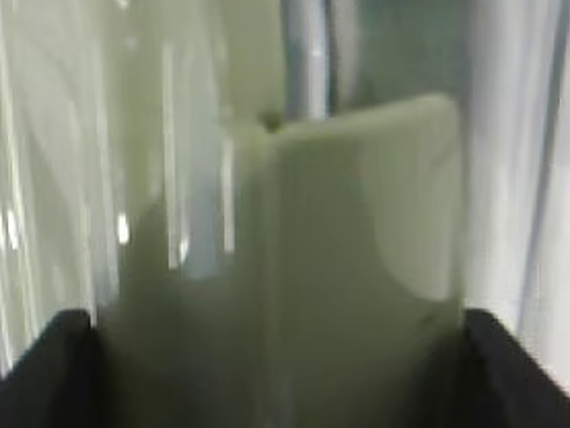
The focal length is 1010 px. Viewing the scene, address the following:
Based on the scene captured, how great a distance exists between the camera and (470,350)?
0.353 feet

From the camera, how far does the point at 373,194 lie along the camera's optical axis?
89 millimetres

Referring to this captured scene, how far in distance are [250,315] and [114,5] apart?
3.0cm

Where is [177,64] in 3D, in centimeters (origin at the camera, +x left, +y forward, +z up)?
(0.9, 8.6, 1.3)

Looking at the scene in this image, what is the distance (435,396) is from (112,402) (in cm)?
3.3

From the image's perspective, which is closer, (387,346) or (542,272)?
(387,346)

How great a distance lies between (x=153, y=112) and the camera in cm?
8.9

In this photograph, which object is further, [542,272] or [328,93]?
[542,272]

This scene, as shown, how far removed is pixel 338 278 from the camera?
91 mm

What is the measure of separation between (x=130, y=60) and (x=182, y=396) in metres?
0.03

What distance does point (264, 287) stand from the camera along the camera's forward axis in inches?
3.48

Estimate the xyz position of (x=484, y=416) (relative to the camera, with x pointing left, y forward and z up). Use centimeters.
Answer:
(-1.9, 9.7, -1.9)

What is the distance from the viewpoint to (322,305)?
0.09m

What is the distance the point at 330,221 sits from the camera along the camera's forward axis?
0.09 meters

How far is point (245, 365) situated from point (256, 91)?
0.99 inches

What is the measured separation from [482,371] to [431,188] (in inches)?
0.83

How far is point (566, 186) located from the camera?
0.23m

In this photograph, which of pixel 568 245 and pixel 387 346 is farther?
pixel 568 245

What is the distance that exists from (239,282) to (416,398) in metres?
0.03

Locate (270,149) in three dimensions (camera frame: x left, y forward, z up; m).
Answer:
(0.001, 0.084, 0.005)

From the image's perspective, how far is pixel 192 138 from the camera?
8.7 cm
